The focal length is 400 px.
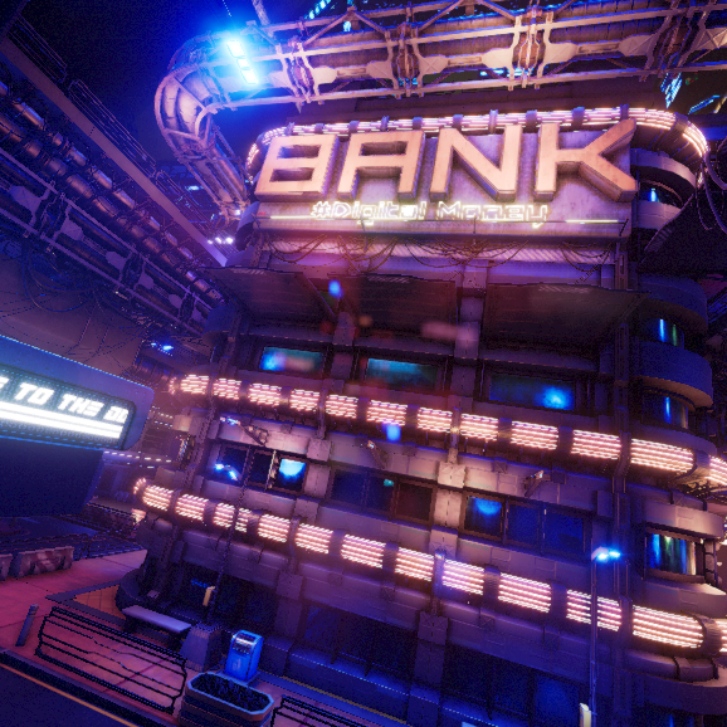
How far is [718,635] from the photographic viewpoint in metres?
11.4

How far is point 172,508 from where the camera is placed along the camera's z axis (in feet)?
50.5

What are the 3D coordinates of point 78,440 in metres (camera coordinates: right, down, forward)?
(-3.36, 0.91, 4.74)

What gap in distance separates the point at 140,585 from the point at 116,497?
2790 cm

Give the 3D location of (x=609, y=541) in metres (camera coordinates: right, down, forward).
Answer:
(7.70, 5.56, 12.90)

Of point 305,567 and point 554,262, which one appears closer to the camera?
point 305,567

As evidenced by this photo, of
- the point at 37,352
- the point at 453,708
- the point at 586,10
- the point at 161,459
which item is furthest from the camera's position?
the point at 161,459

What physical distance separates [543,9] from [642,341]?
12901 mm

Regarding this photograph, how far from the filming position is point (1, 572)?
16300 millimetres

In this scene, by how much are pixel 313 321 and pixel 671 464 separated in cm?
1338

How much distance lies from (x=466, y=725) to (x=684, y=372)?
13023 mm

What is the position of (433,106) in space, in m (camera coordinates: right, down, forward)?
(3.96, -14.69, 22.49)

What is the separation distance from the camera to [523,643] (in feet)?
41.0

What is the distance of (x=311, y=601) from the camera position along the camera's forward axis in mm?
14659

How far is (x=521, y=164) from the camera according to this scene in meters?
16.3

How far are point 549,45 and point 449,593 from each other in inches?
796

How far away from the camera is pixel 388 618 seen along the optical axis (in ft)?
44.3

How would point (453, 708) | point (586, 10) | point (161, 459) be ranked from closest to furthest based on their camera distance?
point (453, 708)
point (586, 10)
point (161, 459)

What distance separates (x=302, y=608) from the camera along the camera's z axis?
1466 centimetres

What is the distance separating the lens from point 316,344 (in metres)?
17.4

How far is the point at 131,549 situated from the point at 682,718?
26920 mm

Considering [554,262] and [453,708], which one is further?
[554,262]
